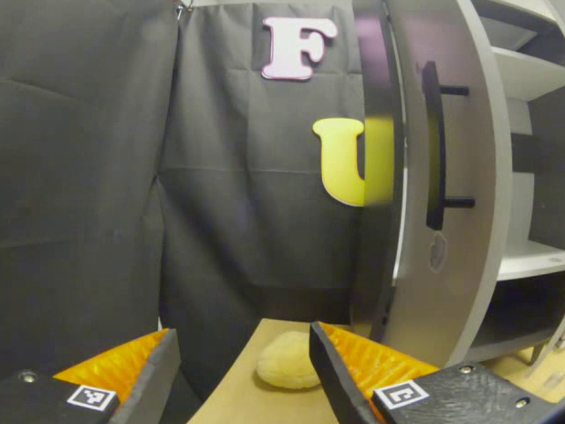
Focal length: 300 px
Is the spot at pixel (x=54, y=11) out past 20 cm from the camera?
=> yep
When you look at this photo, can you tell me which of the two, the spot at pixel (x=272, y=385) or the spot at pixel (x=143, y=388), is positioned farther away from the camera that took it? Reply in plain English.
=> Depth comparison of the spot at pixel (x=272, y=385) and the spot at pixel (x=143, y=388): the farther is the spot at pixel (x=272, y=385).
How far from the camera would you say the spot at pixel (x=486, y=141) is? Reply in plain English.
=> The spot at pixel (x=486, y=141) lies at roughly 17.5 cm from the camera.
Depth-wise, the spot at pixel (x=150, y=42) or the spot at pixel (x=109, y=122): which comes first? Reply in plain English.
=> Between the spot at pixel (x=150, y=42) and the spot at pixel (x=109, y=122), the one that comes first in depth is the spot at pixel (x=109, y=122).
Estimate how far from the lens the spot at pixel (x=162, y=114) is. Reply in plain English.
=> The image puts the spot at pixel (x=162, y=114) at a depth of 91.0 cm.
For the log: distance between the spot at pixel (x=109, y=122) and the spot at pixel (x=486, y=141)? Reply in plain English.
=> The spot at pixel (x=109, y=122) and the spot at pixel (x=486, y=141) are 83.6 cm apart.
